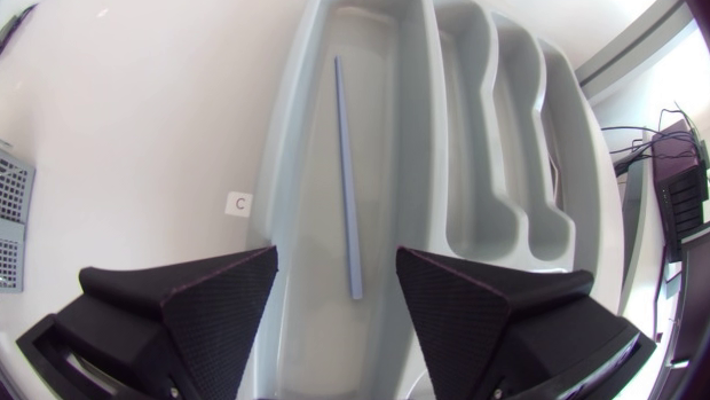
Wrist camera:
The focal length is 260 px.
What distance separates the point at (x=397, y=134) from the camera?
18.6 centimeters
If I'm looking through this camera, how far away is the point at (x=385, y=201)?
17.4 centimeters
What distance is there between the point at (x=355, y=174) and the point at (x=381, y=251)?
5.4 centimeters
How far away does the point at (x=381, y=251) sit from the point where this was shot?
16.7 centimeters
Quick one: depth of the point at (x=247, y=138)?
16.5 centimeters
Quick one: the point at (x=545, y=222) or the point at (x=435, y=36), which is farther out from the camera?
The point at (x=545, y=222)
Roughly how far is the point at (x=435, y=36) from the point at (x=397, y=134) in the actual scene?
7.9 centimeters
